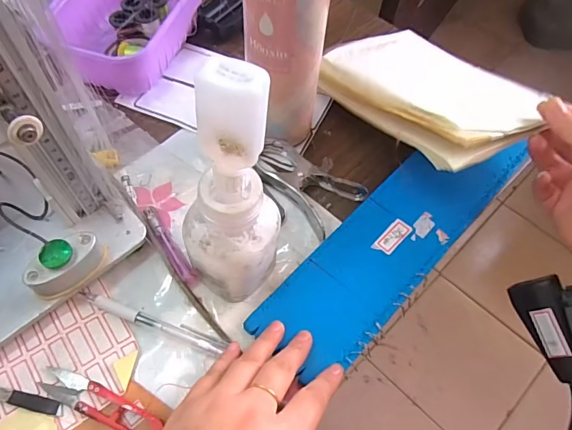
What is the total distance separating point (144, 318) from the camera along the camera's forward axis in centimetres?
32.4

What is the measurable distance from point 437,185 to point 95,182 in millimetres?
296

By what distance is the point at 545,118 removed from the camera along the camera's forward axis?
34.4 centimetres

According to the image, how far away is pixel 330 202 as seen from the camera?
39.6 cm

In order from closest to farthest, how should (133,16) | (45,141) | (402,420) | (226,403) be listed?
(226,403) → (45,141) → (133,16) → (402,420)

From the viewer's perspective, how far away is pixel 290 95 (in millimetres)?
362

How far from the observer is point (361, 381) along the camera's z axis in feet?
3.111

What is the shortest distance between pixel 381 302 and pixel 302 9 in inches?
8.73

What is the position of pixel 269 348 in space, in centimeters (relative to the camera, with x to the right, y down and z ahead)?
(-1.2, 9.6, 29.7)

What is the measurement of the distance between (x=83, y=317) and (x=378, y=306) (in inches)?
9.30

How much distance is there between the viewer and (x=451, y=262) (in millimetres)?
1105

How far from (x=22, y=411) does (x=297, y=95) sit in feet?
1.066

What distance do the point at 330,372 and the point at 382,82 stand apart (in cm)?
26.1

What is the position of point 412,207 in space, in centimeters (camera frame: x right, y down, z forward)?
(11.0, -0.5, 38.3)

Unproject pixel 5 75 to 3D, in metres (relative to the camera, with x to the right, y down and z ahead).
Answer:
(-0.159, -0.078, 0.233)

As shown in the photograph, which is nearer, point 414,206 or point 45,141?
point 45,141

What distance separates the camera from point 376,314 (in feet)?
1.088

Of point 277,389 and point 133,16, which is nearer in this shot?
point 277,389

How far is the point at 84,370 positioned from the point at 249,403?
14.5cm

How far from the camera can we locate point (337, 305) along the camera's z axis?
13.15 inches

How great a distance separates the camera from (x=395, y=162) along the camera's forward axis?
1.357 ft

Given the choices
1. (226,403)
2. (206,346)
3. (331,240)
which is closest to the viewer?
(226,403)

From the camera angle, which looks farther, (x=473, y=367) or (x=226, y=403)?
(x=473, y=367)
